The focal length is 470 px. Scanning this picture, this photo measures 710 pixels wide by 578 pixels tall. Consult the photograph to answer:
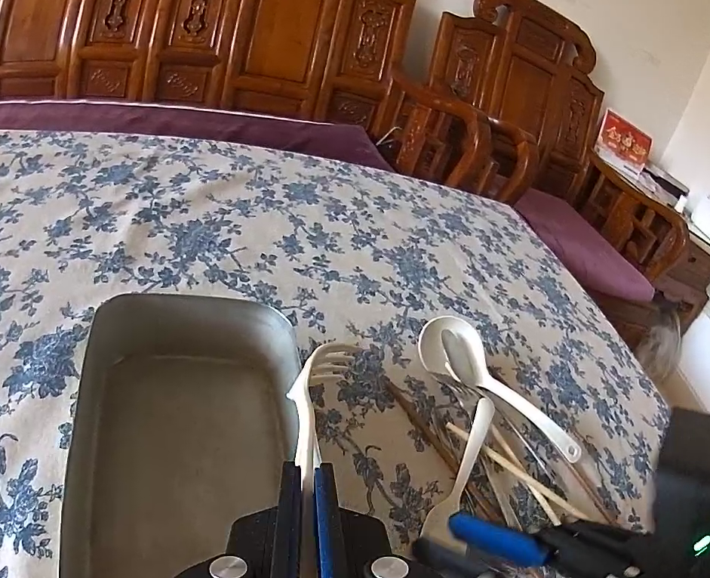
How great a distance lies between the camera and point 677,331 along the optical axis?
1.568 meters

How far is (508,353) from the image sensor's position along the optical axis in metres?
0.447

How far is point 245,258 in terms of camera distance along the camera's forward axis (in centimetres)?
42.9

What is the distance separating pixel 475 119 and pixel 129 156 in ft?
2.067

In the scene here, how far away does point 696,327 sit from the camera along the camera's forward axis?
157.2 cm

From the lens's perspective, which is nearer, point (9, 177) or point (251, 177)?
point (9, 177)

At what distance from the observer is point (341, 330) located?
1.268 feet

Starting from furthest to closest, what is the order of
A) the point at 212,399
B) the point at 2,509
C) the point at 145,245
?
the point at 145,245
the point at 212,399
the point at 2,509

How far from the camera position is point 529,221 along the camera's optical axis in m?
1.090

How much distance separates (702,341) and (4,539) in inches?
84.33

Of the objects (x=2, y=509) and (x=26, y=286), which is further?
(x=26, y=286)

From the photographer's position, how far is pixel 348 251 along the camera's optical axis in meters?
0.498

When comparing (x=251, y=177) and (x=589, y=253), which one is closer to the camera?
(x=251, y=177)

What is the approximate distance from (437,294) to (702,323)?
1742mm

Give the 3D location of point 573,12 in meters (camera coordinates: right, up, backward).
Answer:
(0.812, 1.037, -1.346)

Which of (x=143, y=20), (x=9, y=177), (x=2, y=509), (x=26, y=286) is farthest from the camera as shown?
(x=143, y=20)

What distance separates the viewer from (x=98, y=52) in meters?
1.020

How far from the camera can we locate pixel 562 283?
65.1cm

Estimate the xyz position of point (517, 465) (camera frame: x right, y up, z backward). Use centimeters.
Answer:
(12.8, -13.0, -32.3)

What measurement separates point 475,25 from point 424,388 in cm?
136.1

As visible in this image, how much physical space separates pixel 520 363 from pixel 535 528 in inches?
7.43

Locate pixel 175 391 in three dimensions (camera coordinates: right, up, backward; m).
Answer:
(-0.116, -0.064, -0.278)

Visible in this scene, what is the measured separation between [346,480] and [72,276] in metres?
0.271
